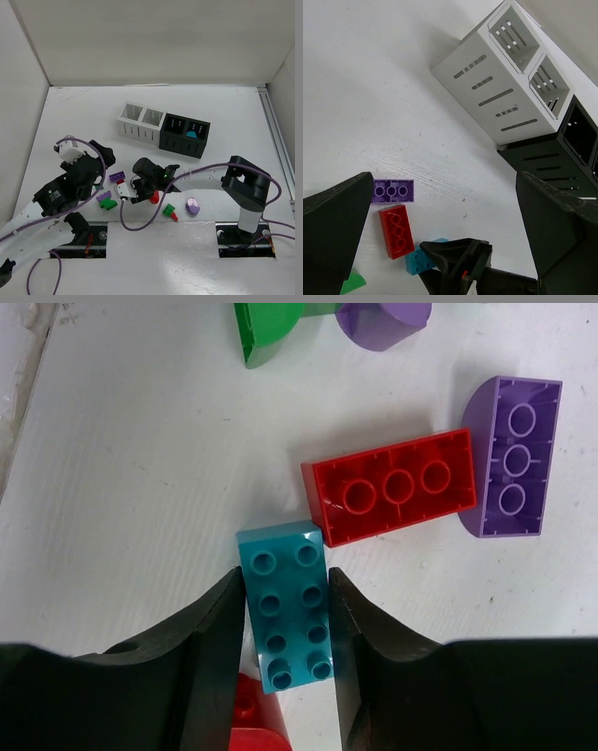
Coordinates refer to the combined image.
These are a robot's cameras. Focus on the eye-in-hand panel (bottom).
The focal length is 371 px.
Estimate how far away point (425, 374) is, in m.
0.156
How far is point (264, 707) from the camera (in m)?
0.149
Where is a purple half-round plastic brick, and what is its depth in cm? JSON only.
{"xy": [509, 457], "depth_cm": 15.6}
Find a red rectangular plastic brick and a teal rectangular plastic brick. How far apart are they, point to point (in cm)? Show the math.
Red rectangular plastic brick: at (393, 487), depth ≈ 14.3 cm
Teal rectangular plastic brick: at (286, 604), depth ≈ 14.0 cm
Offset in the image plane ≈ 6.1 cm
Depth offset = 14.3 - 14.0 = 0.3 cm
Straight-line distance = √(offset in the image plane² + depth offset²) = √(6.1² + 0.3²) = 6.1 cm
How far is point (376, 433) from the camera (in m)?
0.156
